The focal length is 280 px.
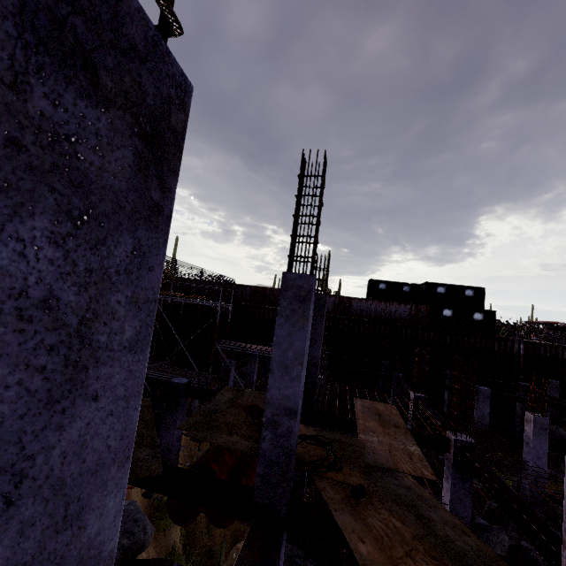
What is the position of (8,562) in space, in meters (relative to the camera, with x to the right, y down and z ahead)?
(-0.51, 0.52, 0.52)

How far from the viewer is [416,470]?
675cm

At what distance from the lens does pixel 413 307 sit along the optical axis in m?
30.0

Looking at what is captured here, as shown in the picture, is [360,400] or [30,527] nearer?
[30,527]

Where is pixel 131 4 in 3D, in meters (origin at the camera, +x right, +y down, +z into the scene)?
(-0.35, -0.65, 0.66)

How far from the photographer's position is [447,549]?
14.7ft

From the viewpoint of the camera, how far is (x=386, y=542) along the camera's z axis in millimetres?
4465

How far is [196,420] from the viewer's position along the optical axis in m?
7.99

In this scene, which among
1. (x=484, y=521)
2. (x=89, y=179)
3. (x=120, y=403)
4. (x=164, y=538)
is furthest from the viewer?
(x=164, y=538)

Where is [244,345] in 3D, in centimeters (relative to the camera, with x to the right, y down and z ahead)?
(-196, 317, 1440)

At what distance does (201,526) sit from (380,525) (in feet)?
98.7

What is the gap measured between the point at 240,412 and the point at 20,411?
916 cm

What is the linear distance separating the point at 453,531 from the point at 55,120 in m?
7.19

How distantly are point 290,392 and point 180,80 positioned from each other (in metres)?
4.94

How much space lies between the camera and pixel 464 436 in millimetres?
9070

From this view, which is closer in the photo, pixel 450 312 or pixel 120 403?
pixel 120 403

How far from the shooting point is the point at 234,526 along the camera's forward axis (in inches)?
1081

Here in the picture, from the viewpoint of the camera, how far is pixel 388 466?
267 inches

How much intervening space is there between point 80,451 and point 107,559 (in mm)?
391

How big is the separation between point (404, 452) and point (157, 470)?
6170mm

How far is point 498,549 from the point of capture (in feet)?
28.8

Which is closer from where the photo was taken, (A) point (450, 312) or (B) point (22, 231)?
(B) point (22, 231)

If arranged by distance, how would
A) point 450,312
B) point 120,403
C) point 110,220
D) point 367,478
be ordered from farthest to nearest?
point 450,312
point 367,478
point 120,403
point 110,220
